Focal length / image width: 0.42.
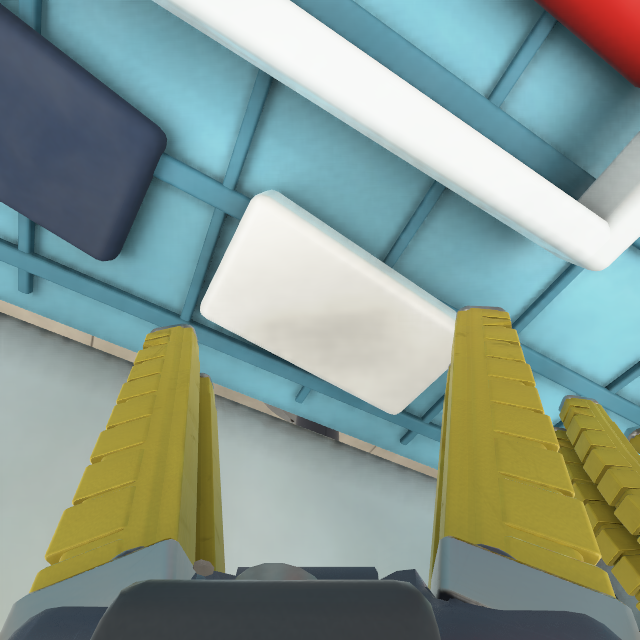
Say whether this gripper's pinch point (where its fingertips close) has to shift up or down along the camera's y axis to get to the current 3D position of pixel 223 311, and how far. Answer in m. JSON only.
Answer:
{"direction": "up", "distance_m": 0.022}

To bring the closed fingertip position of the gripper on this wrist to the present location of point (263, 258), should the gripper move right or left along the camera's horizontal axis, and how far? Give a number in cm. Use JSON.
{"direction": "left", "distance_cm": 3.5}

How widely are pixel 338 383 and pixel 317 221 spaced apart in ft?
0.371

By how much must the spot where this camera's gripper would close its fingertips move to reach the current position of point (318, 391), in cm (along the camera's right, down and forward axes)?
(-0.4, 4.9, 11.6)

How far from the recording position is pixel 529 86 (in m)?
0.161

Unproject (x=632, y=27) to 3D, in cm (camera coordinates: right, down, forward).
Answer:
(14.1, -13.2, 13.0)

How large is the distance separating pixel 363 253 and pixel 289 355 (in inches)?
3.33

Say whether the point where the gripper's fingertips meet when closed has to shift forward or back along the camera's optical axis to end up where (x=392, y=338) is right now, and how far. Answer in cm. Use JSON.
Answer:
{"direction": "forward", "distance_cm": 4.3}

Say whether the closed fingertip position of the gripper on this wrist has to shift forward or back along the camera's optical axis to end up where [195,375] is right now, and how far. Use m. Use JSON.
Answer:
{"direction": "back", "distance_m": 0.033}

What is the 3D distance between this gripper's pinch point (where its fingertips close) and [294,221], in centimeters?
7.3

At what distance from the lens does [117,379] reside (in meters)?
0.255

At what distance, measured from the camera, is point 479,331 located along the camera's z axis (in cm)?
10.9

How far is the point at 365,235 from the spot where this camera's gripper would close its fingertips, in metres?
0.099

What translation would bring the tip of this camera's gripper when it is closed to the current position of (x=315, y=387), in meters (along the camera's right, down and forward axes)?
(-0.006, 0.045, 0.114)

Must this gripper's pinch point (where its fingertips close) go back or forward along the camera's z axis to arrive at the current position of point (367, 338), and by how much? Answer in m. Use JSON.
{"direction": "forward", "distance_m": 0.044}

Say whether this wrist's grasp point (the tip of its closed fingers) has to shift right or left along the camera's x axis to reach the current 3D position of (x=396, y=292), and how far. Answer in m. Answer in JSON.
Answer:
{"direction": "right", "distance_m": 0.044}

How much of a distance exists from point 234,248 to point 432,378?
159mm

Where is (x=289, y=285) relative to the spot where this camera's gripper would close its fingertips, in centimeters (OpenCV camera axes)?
(-2.1, -3.7, 2.8)

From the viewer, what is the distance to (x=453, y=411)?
78mm

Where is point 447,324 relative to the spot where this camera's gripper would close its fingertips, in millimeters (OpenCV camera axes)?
(80, -13, 38)
